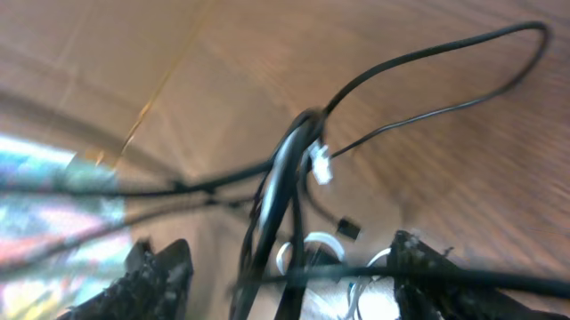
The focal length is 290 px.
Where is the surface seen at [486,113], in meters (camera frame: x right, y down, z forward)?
(0.188, -0.042, 0.264)

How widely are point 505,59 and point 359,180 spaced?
17.9 centimetres

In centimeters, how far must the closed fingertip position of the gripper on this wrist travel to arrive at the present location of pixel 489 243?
22.3

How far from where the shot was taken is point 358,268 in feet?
0.982

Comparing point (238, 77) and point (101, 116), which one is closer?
point (238, 77)

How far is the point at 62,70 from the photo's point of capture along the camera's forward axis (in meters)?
0.691

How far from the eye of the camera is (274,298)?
1.167 feet

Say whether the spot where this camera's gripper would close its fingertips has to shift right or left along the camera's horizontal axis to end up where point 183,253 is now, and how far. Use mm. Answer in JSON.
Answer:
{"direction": "left", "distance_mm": 30}

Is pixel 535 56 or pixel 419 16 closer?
pixel 535 56

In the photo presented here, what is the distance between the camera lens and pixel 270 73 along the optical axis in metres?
0.492

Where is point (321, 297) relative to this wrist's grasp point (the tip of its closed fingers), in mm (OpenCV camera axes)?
(43, 118, 222)

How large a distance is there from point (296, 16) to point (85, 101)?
604 mm

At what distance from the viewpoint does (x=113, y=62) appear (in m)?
0.727

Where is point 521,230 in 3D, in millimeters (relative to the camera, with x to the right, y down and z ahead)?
(188, 57, 225)

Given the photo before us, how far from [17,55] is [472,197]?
35.09 inches

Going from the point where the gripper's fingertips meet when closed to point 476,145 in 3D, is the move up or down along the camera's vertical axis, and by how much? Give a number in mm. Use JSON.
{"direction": "up", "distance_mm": 47}

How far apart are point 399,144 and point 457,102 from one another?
0.067 meters

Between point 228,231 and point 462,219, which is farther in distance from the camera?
point 228,231

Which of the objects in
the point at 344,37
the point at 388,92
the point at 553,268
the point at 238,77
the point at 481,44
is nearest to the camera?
the point at 553,268

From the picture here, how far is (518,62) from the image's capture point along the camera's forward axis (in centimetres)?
25.9

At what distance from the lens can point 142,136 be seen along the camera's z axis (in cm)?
77.6

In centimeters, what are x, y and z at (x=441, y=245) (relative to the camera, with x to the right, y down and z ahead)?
(14.2, 7.8, 25.7)

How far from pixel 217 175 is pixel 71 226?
0.713 m

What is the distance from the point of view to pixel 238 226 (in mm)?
434

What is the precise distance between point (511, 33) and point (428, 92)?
85 millimetres

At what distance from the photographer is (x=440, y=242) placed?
25.8 centimetres

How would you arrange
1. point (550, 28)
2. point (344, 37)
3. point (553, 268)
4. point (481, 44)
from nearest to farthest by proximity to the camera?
point (553, 268) < point (550, 28) < point (481, 44) < point (344, 37)
